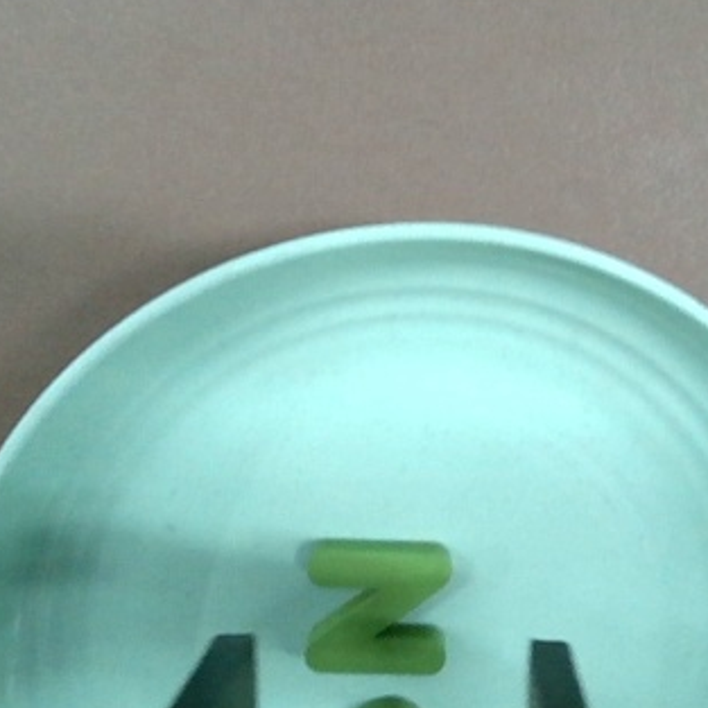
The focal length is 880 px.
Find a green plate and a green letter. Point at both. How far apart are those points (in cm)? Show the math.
Green plate: at (507, 396), depth ≈ 19.0 cm
Green letter: at (360, 639), depth ≈ 19.4 cm
Difference in the image plane ≈ 6.3 cm
Depth difference = 19.4 - 19.0 = 0.4 cm
Straight-line distance = √(difference in the image plane² + depth difference²) = √(6.3² + 0.4²) = 6.3 cm
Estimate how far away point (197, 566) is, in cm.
19.1
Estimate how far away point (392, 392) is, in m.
0.187
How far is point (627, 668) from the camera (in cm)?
20.4
